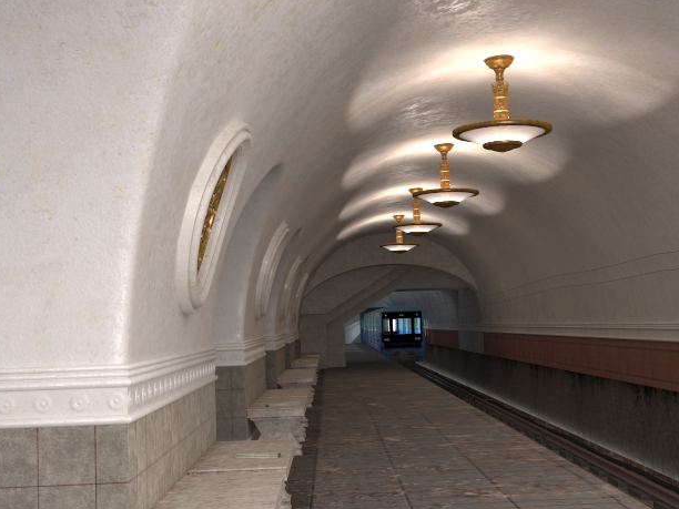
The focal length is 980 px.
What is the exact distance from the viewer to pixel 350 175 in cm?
1470

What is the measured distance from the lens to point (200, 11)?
13.4 ft

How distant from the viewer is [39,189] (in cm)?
435

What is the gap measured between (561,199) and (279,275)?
4762 millimetres

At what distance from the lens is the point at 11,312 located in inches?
174

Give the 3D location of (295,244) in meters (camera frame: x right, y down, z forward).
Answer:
(-0.70, -0.16, 15.87)

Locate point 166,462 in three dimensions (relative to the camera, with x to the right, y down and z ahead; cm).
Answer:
(-93, 113, 537)

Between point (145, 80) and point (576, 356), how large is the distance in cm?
1562

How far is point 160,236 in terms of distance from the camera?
497cm

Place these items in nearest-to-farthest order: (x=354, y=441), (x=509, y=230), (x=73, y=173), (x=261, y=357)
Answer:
(x=73, y=173) < (x=354, y=441) < (x=261, y=357) < (x=509, y=230)

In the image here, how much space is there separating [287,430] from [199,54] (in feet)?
21.9

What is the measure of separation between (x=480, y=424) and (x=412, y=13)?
6696 mm

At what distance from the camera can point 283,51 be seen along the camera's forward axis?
6.02 metres

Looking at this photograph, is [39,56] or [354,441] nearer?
[39,56]

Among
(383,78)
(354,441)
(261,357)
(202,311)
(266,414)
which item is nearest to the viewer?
(202,311)

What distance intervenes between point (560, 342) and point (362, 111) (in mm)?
10858

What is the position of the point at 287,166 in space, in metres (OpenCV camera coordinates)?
(-0.49, -0.84, 9.50)

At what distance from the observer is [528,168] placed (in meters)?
15.2

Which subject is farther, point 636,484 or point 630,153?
point 636,484

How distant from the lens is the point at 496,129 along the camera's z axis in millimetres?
9559

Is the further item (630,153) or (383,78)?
(630,153)

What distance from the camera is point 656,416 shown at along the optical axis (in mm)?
14348

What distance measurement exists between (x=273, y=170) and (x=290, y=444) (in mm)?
2996
